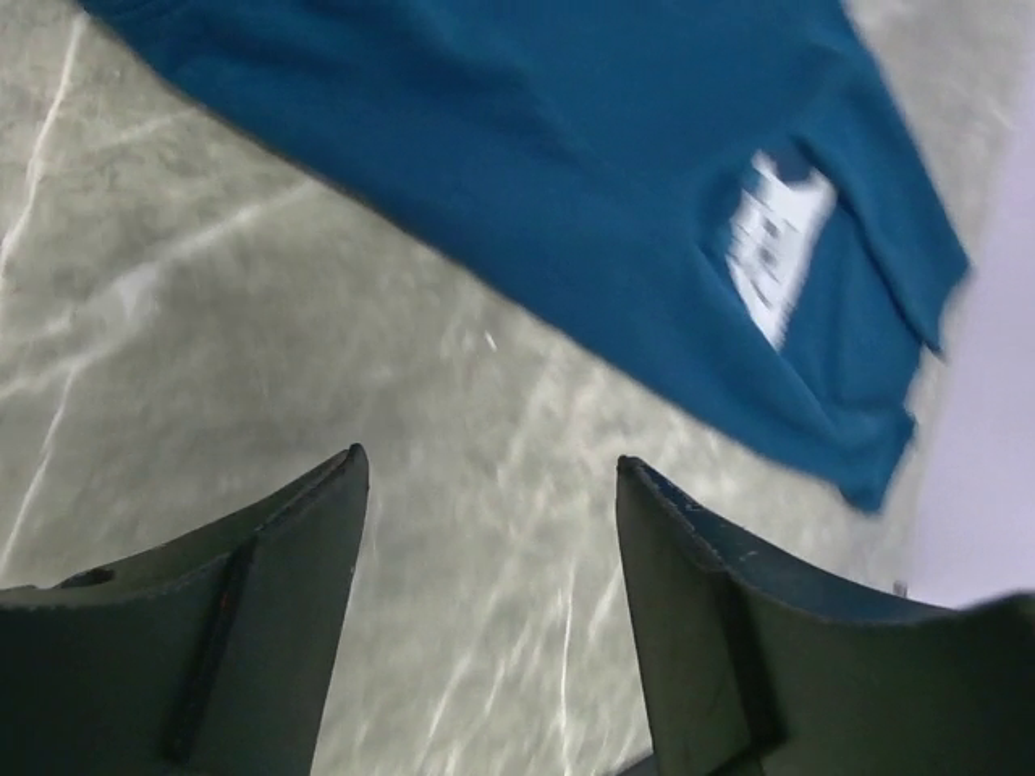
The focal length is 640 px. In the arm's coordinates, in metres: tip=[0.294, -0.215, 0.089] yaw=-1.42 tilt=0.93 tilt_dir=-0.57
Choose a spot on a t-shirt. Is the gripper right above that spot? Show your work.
T-shirt: at (688, 178)
Where the gripper would land: (335, 400)
Offset right in the image ≈ 0.167 m
Offset up in the image ≈ 0.080 m
Image right, in the arm's axes = (cos(yaw), sin(yaw)) = (cos(-1.42), sin(-1.42)) = (0.150, -0.989)
Image up, in the arm's axes = (-sin(yaw), cos(yaw)) = (0.989, 0.150)
Move = offset right · image right + offset up · image up = 0.167 · (0.150, -0.989) + 0.080 · (0.989, 0.150) = (0.104, -0.153) m
Target = tip + move = (0.294, -0.215) + (0.104, -0.153) = (0.398, -0.368) m
Distance to move = √(0.104² + (-0.153)²) = 0.185 m
Lined up (within 0.02 m)? 0.185 ≥ 0.02, so no
